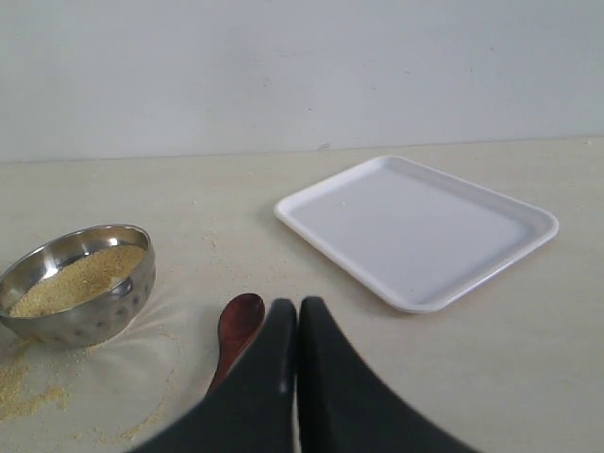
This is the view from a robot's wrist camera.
Say the depth of pixel column 331, row 109.
67.6 centimetres
What depth does the camera see pixel column 181, row 109 at?
74.4 centimetres
Identify the one closer to the camera: pixel column 185, row 270 or pixel column 552, row 125.
pixel column 185, row 270
Which of these two is further from the camera: pixel column 65, row 28, pixel column 362, row 208?
pixel column 65, row 28
What depth does the camera see pixel column 52, row 101 at?
80.5 centimetres
Pixel column 181, row 109 to pixel column 362, row 208, how far?
36.5 centimetres
